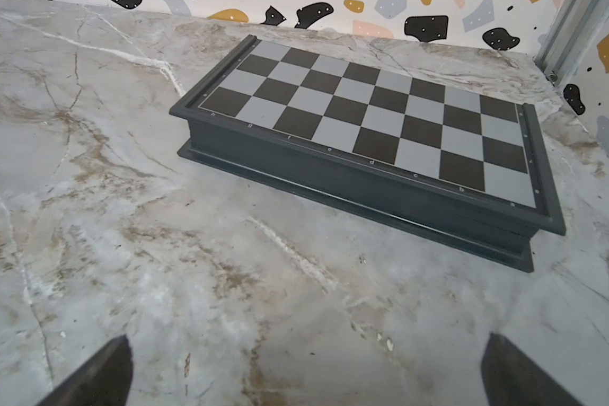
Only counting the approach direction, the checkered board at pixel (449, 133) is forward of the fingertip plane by 16.6 centimeters.
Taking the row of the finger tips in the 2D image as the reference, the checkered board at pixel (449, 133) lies above it.
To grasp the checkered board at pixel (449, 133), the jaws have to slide right.
